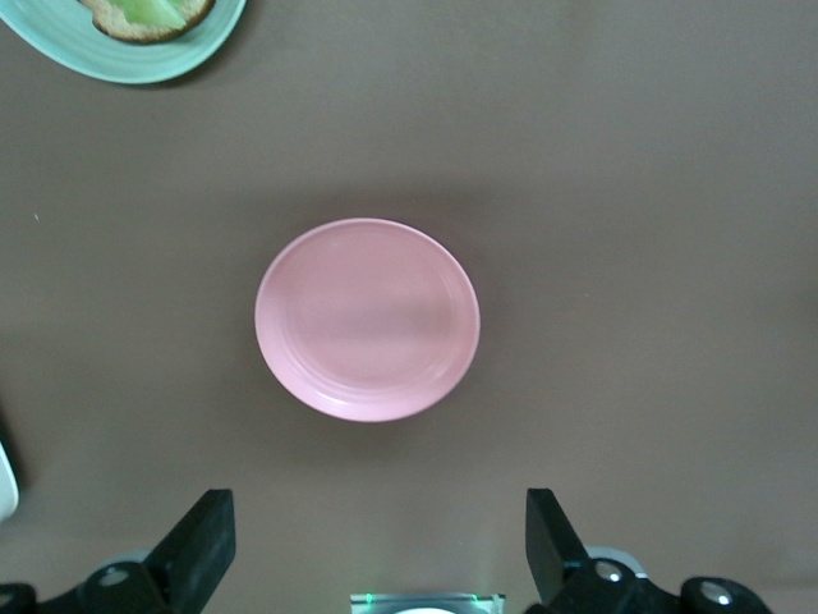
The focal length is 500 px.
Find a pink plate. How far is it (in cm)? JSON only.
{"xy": [367, 312], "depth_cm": 46.0}
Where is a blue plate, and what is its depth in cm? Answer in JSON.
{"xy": [58, 28], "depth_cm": 35.1}
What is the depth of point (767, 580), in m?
0.628
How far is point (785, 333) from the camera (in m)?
0.487
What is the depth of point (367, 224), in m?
0.416
